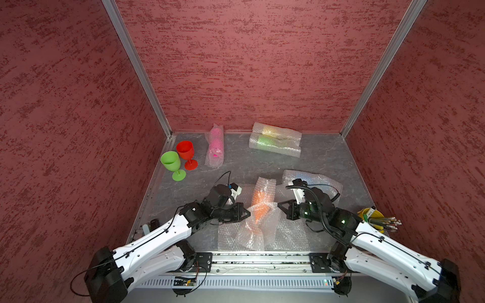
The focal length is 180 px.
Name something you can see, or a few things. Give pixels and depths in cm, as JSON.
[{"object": "red wine glass", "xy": [185, 149], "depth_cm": 95.5}, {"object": "pink glass in bubble wrap", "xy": [215, 151], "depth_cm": 103.2}, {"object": "yellow glass in bubble wrap", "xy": [279, 132], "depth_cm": 112.7}, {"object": "white perforated cable duct", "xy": [324, 281], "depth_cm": 71.9}]
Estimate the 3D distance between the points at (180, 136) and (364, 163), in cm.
114.8
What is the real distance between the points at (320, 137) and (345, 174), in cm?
29.4
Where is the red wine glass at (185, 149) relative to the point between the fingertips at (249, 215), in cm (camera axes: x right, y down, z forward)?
-33.0, -27.0, 20.6
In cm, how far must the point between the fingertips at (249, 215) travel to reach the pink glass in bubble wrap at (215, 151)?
42.9
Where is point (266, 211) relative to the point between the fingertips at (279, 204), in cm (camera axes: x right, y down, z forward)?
-4.9, 3.0, 0.7
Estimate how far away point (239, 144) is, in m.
1.181
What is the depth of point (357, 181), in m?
1.011
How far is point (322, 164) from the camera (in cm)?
108.3
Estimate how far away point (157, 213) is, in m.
0.895
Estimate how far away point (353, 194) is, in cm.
96.3
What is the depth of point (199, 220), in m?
0.539
